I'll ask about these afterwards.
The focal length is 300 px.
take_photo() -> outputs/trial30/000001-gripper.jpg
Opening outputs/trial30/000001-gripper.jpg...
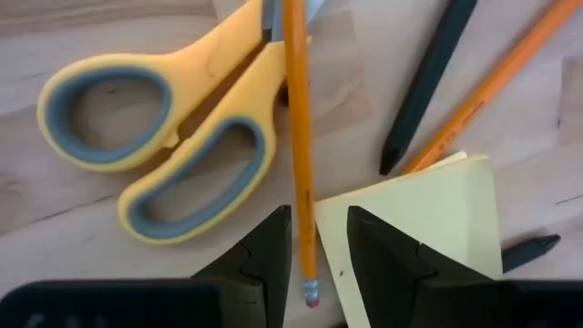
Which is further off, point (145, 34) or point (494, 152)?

point (494, 152)

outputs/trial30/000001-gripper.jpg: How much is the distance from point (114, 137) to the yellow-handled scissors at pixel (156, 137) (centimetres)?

2 cm

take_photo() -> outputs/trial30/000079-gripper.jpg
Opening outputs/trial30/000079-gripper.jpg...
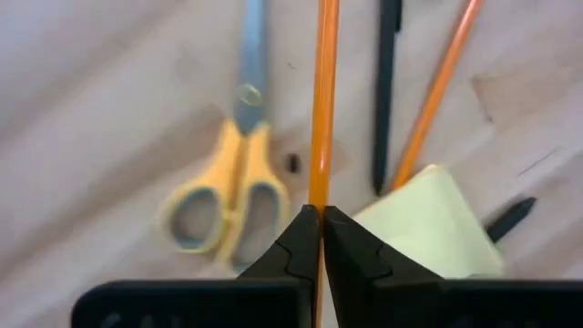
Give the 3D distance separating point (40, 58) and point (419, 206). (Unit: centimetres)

25 cm

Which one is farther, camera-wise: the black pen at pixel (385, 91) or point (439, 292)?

the black pen at pixel (385, 91)

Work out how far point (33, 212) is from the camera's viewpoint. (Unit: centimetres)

18 cm

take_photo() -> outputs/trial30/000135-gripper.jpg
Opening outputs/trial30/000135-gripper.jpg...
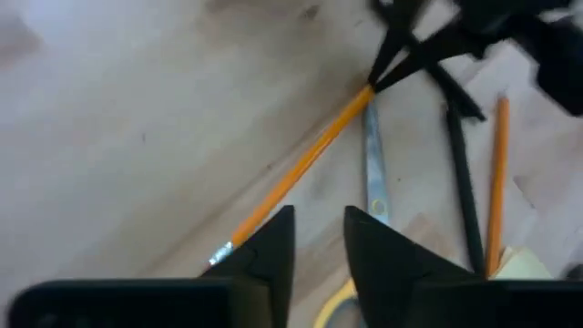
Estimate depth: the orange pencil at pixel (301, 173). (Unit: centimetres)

20 cm

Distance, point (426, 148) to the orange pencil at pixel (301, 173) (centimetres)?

11 cm

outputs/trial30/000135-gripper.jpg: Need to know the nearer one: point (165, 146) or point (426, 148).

point (165, 146)

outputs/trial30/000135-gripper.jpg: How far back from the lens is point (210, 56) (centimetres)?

20 cm

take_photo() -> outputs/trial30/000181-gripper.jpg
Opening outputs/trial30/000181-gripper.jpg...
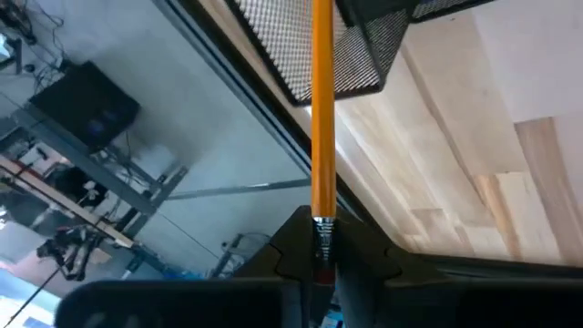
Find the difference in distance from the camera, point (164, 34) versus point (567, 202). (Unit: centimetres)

126 cm

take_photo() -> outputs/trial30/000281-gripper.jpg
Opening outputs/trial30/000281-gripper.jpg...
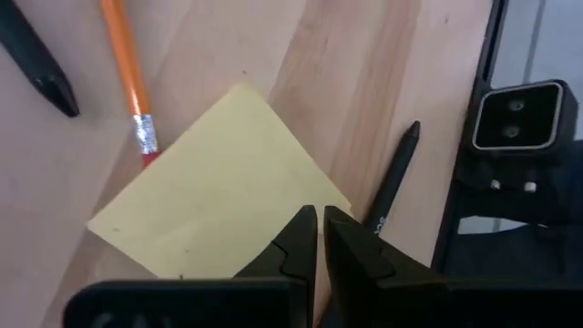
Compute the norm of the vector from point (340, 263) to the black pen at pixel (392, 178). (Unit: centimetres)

10 cm

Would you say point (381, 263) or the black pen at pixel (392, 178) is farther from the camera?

the black pen at pixel (392, 178)

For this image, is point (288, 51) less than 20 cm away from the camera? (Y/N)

Y

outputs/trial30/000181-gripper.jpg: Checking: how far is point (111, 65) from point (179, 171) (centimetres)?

98 cm

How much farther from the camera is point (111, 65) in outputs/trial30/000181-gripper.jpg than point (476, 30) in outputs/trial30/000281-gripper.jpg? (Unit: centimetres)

171 cm

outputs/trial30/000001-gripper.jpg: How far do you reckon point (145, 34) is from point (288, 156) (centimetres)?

7 cm

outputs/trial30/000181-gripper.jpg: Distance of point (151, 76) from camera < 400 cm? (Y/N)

Y

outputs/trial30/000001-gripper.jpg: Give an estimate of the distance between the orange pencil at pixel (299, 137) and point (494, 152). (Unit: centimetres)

10 cm

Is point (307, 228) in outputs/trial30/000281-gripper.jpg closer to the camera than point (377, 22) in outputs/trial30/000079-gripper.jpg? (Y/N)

Y

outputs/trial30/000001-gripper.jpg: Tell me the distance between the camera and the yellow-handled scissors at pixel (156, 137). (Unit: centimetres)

11 cm

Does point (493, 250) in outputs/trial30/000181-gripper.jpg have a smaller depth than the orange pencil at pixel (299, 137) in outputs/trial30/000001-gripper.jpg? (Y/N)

N

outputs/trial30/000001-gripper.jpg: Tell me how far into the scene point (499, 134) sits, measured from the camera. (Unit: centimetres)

14 cm

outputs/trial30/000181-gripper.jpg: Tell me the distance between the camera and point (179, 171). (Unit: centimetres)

257 cm

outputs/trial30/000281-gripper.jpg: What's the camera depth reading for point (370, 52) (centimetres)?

17 cm

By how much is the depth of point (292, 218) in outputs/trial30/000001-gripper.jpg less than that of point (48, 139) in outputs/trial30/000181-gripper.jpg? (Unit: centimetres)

180 cm

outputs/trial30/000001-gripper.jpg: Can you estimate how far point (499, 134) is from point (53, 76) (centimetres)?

19 cm

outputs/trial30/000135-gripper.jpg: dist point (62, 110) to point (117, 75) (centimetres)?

4 cm

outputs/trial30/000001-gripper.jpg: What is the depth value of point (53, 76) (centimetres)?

10 cm

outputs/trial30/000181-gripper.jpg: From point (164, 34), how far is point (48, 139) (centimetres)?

117 cm

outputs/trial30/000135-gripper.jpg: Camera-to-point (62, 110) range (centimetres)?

17 cm

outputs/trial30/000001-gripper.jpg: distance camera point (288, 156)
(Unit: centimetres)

13 cm

